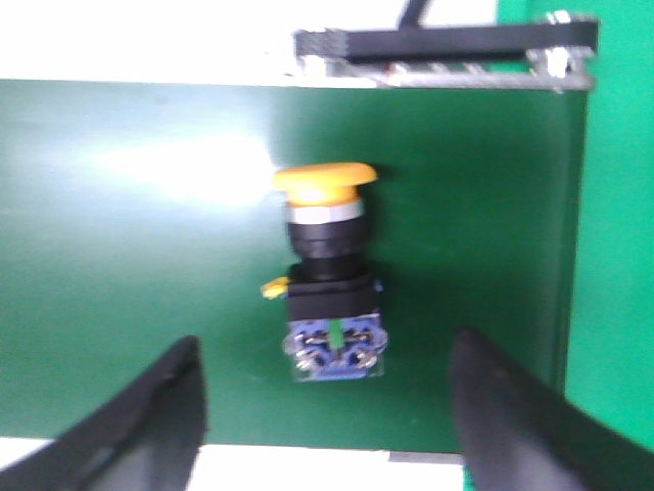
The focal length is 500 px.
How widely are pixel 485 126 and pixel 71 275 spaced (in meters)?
0.180

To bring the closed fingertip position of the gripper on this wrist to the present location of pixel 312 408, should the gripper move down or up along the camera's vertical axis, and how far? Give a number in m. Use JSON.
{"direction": "down", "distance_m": 0.043}

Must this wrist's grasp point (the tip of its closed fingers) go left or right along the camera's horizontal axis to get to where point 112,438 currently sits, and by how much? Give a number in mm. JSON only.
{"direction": "left", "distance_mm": 36}

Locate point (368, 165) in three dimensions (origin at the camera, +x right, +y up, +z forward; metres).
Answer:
(0.018, 0.028, 0.205)

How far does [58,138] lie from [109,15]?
0.067 metres

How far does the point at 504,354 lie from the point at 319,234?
3.22 inches

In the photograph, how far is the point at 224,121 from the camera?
20.2cm

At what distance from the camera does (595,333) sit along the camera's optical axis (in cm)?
27.4

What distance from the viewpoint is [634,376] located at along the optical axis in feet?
0.917

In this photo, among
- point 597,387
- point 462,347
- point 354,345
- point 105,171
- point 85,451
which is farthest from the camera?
point 597,387

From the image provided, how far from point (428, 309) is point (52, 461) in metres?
0.162

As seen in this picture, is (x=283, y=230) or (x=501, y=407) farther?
(x=283, y=230)

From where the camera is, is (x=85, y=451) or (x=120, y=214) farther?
(x=120, y=214)

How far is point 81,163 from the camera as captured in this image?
0.203m

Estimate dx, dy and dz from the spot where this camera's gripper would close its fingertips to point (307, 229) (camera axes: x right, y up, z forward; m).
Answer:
(-0.009, 0.033, 0.060)

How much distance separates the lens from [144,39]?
231mm

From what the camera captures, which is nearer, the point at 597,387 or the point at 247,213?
the point at 247,213

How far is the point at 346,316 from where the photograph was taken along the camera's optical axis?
0.177m

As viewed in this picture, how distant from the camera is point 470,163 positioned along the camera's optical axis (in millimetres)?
205

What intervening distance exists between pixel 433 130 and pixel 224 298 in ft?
0.362

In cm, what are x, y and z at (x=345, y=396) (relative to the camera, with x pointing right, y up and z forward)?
(0.9, -7.0, 21.7)

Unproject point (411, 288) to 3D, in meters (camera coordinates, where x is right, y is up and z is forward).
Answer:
(0.037, -0.023, 0.211)

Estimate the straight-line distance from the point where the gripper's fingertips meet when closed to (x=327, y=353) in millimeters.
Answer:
64

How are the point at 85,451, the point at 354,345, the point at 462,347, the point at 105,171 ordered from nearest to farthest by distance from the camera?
the point at 85,451 → the point at 462,347 → the point at 354,345 → the point at 105,171

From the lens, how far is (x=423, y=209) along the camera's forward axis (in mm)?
207

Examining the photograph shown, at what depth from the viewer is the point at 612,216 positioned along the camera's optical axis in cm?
26.3

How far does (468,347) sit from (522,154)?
0.117m
